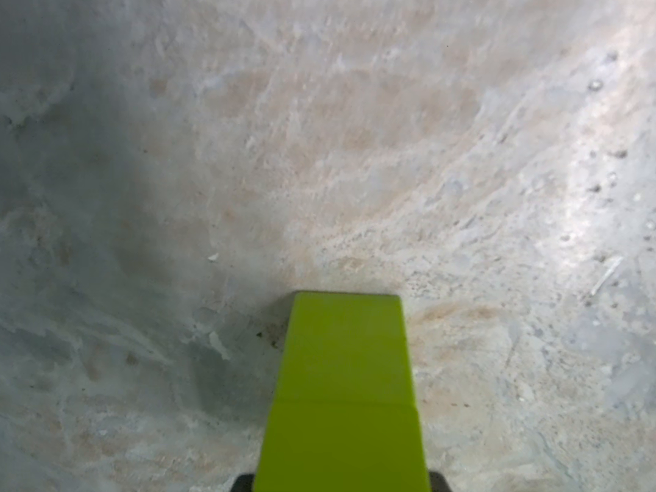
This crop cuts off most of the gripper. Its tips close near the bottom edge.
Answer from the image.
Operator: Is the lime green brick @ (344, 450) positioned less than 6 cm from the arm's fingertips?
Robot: yep
